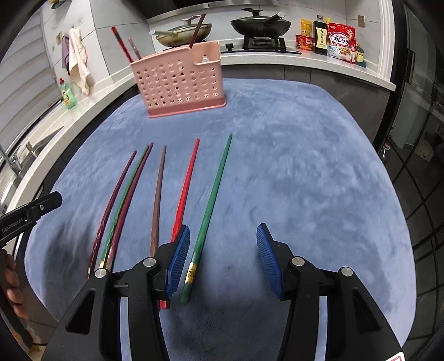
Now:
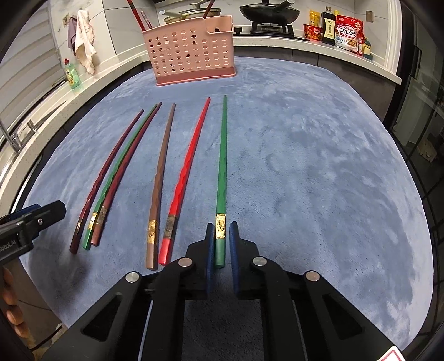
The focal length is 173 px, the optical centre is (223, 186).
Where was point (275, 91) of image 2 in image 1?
[263, 125]
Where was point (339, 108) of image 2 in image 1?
[329, 139]
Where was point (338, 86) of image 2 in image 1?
[329, 109]
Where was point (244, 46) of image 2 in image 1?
[236, 64]
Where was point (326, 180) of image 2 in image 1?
[304, 232]
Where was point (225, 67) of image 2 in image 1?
[214, 98]
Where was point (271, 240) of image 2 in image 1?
[250, 291]
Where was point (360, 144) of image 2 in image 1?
[346, 183]
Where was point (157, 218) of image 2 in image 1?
hidden
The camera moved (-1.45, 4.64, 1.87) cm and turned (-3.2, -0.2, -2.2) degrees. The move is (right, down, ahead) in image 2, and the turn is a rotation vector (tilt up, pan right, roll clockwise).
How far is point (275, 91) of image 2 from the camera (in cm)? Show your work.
In image 1: (263, 125)
Lens distortion: too large to triangulate
Estimated depth ≈ 25.3 cm
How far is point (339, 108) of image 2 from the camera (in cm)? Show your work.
In image 1: (329, 139)
Lens distortion: too large to triangulate
Estimated depth ≈ 21.9 cm
